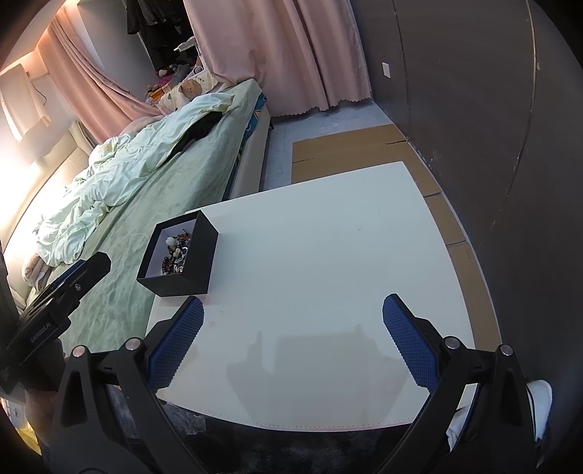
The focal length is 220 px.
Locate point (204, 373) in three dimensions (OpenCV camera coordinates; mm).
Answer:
(-110, 177, 227)

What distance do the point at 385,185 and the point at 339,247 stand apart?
0.131 meters

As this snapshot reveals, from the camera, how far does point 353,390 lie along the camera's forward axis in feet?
0.577

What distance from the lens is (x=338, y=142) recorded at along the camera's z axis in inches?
49.54

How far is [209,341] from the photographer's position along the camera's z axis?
25.7 centimetres

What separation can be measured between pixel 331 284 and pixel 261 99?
4.941 feet

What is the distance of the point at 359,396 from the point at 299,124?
1715 mm

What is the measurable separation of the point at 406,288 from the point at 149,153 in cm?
92.4

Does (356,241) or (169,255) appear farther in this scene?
(169,255)

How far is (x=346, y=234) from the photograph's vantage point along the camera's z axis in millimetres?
295

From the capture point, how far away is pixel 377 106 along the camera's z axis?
1447mm

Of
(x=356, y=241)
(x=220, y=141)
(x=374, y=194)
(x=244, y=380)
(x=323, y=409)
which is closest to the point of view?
(x=323, y=409)

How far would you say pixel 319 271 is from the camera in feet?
0.904

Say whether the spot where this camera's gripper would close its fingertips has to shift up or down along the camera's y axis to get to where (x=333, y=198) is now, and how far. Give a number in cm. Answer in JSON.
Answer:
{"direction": "up", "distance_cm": 9.2}

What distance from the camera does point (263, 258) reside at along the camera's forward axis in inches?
12.41

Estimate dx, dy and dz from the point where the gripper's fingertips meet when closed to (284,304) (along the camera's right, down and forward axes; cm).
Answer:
(-1.1, 4.9, 13.3)

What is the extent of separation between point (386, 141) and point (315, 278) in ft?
3.820

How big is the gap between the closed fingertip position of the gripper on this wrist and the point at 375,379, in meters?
0.142

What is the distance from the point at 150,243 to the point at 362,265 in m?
0.336

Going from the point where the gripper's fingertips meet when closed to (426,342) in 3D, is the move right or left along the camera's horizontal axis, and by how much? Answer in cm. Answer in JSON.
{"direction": "right", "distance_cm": 4.9}

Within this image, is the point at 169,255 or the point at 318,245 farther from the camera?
the point at 169,255

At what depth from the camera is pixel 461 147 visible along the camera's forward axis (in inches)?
22.38

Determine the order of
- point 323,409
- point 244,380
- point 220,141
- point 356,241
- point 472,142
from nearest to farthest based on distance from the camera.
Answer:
point 323,409 < point 244,380 < point 356,241 < point 472,142 < point 220,141

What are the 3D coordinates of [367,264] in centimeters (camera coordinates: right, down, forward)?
(9.1, 3.7, 25.9)

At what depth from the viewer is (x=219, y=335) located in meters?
0.258

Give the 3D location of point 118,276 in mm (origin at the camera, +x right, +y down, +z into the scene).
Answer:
(-410, 101, 404)
